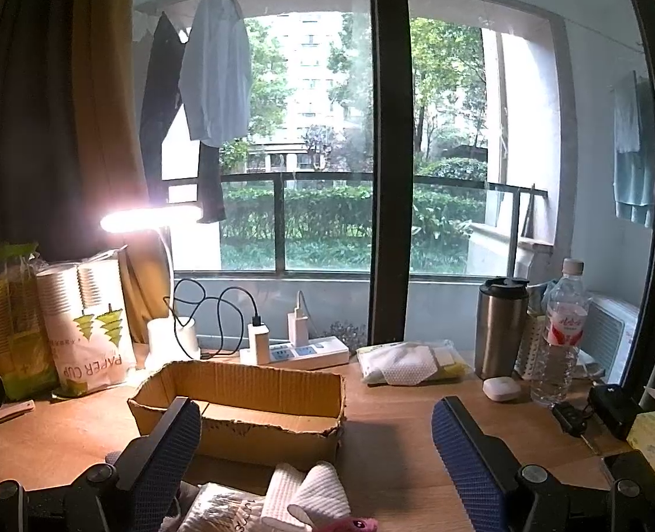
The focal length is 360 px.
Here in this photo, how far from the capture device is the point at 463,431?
93mm

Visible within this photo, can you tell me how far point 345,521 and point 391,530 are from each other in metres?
0.060

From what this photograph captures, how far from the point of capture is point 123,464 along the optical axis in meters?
0.071

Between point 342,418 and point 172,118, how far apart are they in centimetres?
73.5

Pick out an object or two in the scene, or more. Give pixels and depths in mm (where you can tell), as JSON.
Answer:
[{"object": "white ribbed cloth", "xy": [316, 496], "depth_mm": 260}, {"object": "steel tumbler", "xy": [500, 327], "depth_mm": 533}, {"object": "water bottle", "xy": [562, 338]}, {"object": "corrugated cardboard box", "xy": [240, 417]}]

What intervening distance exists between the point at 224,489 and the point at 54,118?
0.673m

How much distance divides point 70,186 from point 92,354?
0.316 meters

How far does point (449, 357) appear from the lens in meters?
0.570

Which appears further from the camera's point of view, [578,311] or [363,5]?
[363,5]

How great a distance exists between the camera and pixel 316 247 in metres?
0.793

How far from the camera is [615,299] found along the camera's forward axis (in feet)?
5.526

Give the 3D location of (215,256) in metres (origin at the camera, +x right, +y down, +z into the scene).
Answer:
(-0.262, -0.025, 0.817)

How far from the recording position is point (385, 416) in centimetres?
47.2

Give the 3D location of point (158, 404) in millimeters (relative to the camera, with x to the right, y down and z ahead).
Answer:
(-238, 190, 438)

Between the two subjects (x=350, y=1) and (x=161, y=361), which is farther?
(x=350, y=1)

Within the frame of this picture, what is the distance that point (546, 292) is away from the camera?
1.778 ft

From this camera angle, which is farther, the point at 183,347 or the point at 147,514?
the point at 183,347

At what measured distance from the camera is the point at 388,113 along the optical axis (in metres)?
0.657
